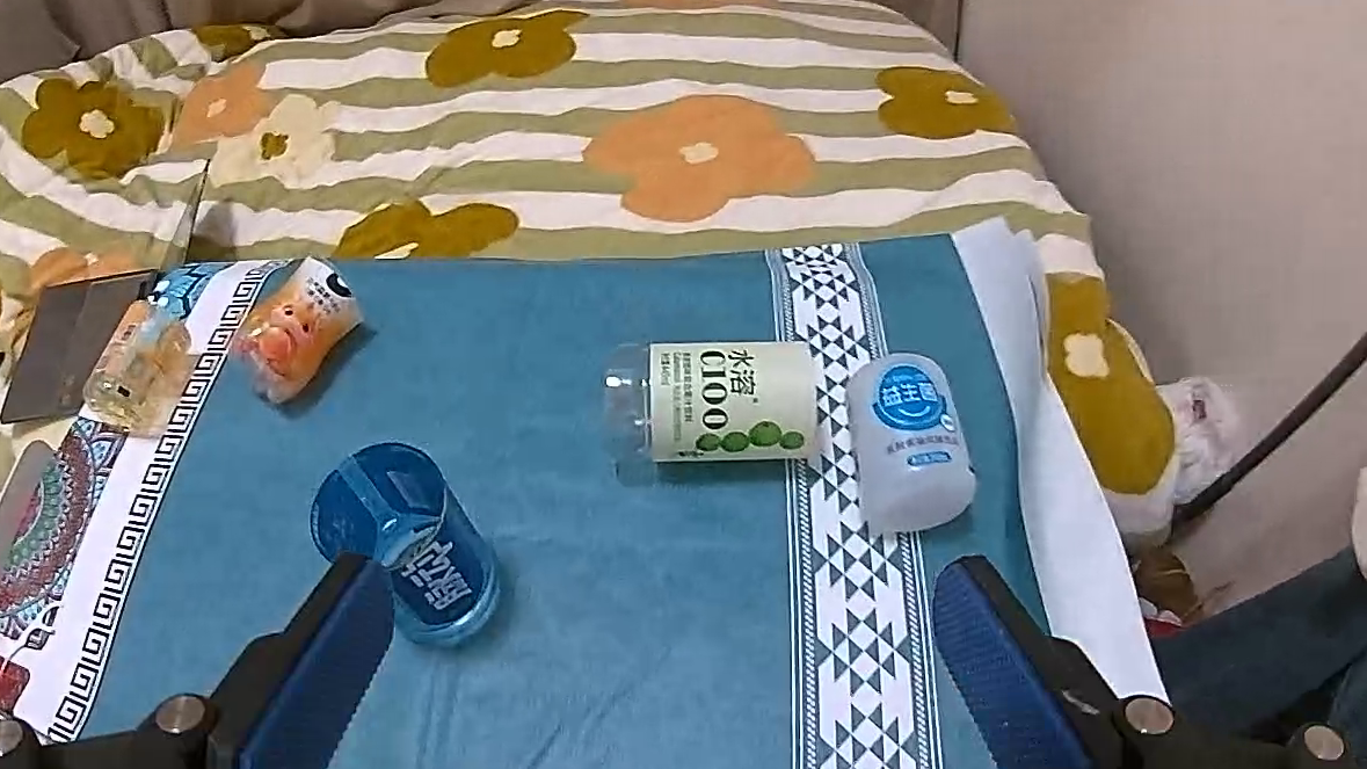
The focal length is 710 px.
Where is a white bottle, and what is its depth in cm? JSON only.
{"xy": [914, 439], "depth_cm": 32.3}
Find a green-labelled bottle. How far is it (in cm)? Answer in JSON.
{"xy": [726, 406], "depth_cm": 34.6}
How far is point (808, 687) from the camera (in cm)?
30.5
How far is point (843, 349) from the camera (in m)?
0.438
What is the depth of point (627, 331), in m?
0.454
